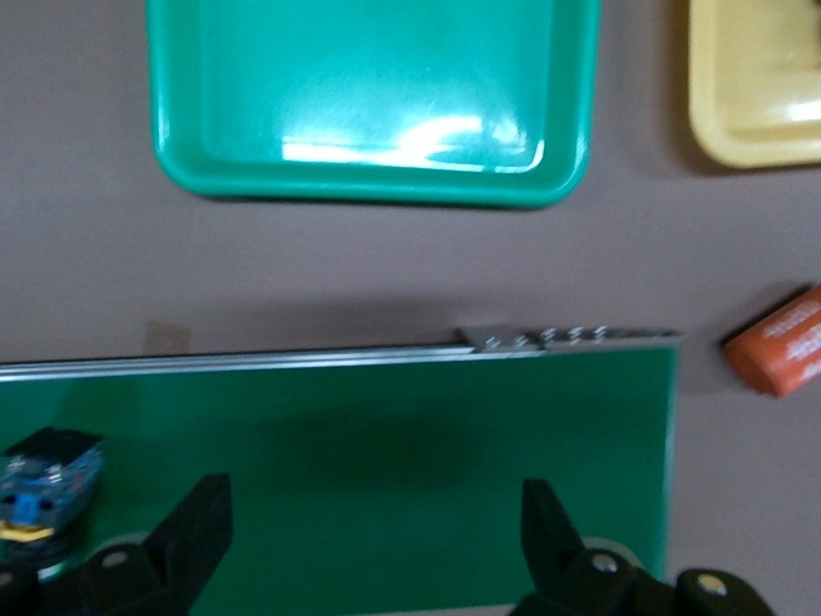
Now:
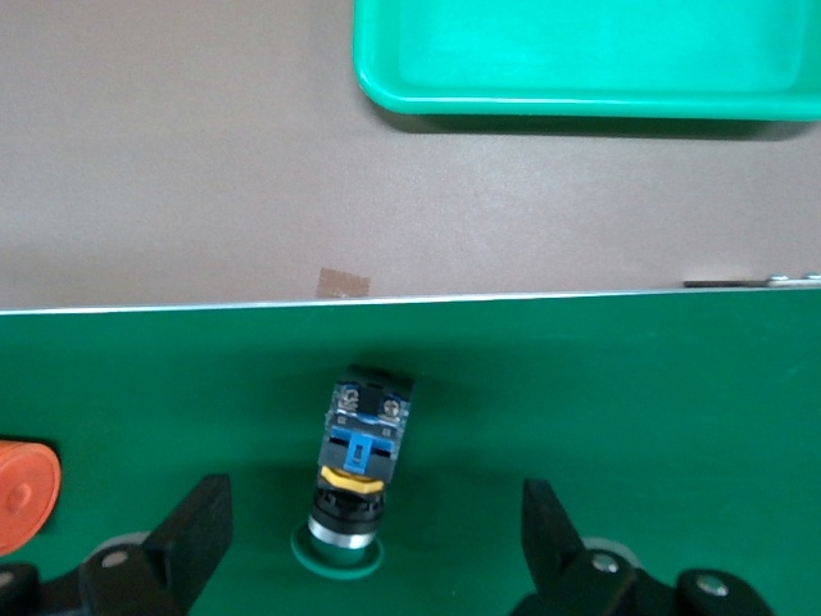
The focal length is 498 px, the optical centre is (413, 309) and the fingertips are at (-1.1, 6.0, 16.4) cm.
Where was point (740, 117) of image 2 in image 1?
[482, 202]
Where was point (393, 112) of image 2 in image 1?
[193, 190]
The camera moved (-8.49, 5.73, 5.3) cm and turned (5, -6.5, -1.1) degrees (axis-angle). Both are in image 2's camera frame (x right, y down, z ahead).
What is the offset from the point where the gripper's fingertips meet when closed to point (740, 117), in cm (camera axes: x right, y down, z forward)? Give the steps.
Same point in image 1: (482, 202)
Lens distortion: small
Without the rotation = (482, 202) rotated by (-5, 6.5, 1.1) degrees = (541, 247)
Parallax in x = 541 - 740 = -199 px
Pixels from centre = 541 - 413 = 128 px
Depth = (focal length · move right - pixels from centre · move ahead) / parallax = (498 · (-8.49) - 128 · 5.3) / (-199) = (-4228.02 - 678.4) / (-199) = -4906.42 / (-199) = 24.7 cm
Right of the camera ≈ 16.4 cm
Down from the camera ≈ -9.7 cm
From the fingertips = (right, down, depth) - fingertips = (16.4, -9.7, 24.7) - (-1.1, 6.0, 16.4) = (17.5, -15.7, 8.3) cm
Between the fingers? no
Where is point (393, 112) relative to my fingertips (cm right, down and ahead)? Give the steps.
Same point in image 1: (193, 190)
Lens distortion: small
Without the rotation = (193, 190) rotated by (-5, 6.5, 1.1) degrees = (262, 236)
Parallax in x = 262 - 393 = -131 px
Pixels from centre = 262 - 413 = -151 px
Depth = (focal length · move right - pixels from centre · move ahead) / parallax = (498 · (-8.49) - (-151) · 5.3) / (-131) = (-4228.02 - (-800.3)) / (-131) = -3427.72 / (-131) = 26.2 cm
Right of the camera = (x - centre x) · depth / focal length = (393 - 413) · 26.2 / 498 = -1.1 cm
Down from the camera = (y - centre y) · depth / focal length = (112 - 309) · 26.2 / 498 = -10.4 cm
From the fingertips = (right, down, depth) - fingertips = (-1.1, -10.4, 26.2) - (-1.1, 6.0, 16.4) = (0.0, -16.4, 9.8) cm
Between the fingers? no
